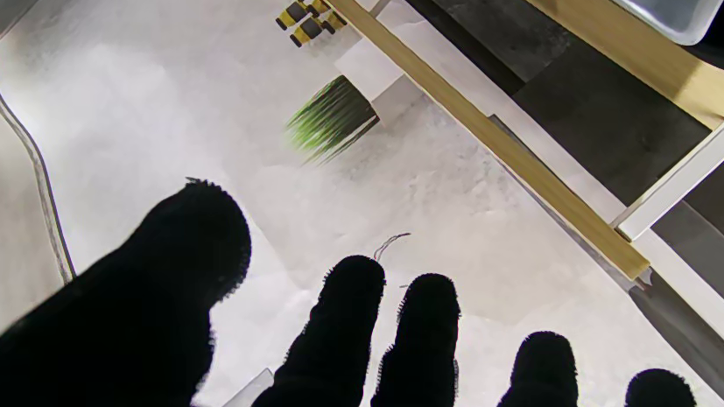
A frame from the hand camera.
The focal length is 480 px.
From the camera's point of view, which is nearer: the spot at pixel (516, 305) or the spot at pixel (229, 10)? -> the spot at pixel (516, 305)
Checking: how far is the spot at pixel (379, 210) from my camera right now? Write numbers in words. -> fifty-nine centimetres
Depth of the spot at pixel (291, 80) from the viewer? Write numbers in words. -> sixty-nine centimetres
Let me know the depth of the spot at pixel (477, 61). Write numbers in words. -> fifty-eight centimetres
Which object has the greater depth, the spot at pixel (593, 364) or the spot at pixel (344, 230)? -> the spot at pixel (344, 230)
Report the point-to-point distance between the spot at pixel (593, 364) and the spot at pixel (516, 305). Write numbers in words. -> nine centimetres
